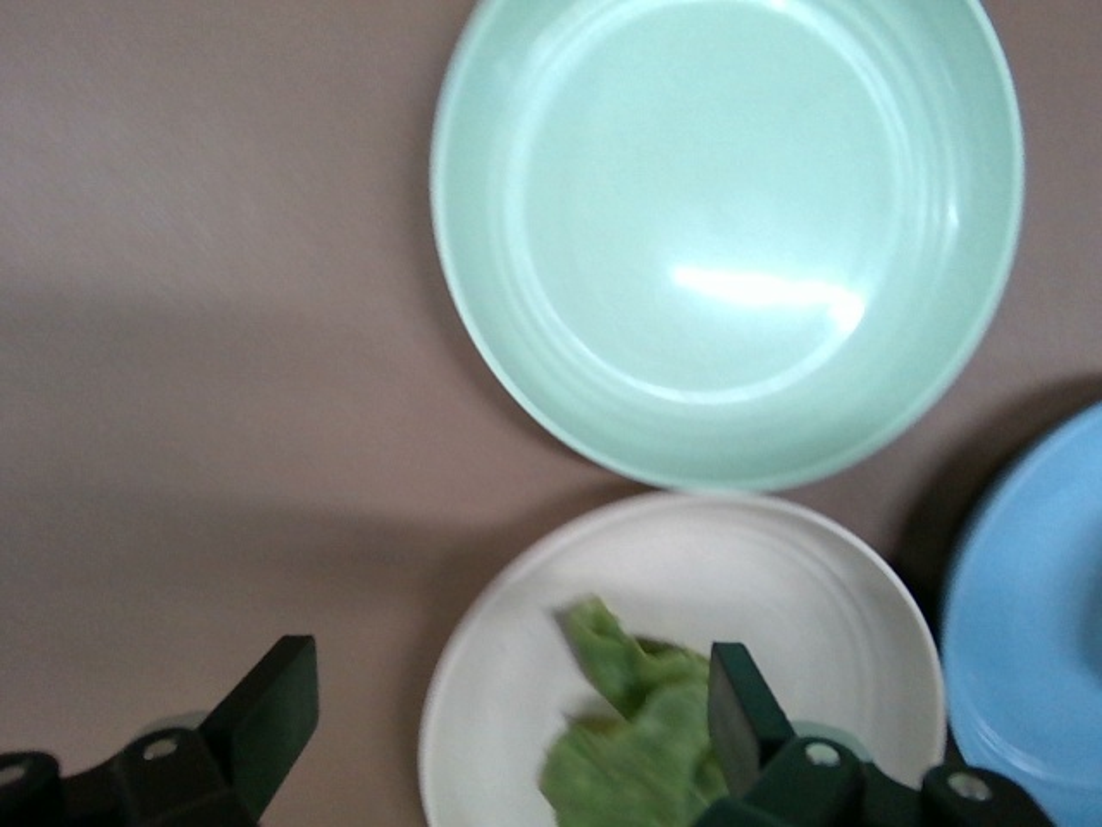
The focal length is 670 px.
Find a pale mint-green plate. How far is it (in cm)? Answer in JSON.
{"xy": [724, 231], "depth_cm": 23.7}
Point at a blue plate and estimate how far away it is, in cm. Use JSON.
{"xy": [1032, 619], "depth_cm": 26.8}
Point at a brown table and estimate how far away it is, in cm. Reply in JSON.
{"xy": [191, 261], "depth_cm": 22.8}
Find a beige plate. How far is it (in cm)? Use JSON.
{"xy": [517, 672], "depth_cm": 25.2}
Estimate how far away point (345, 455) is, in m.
0.242
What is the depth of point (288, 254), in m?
0.231
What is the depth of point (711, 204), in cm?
23.5
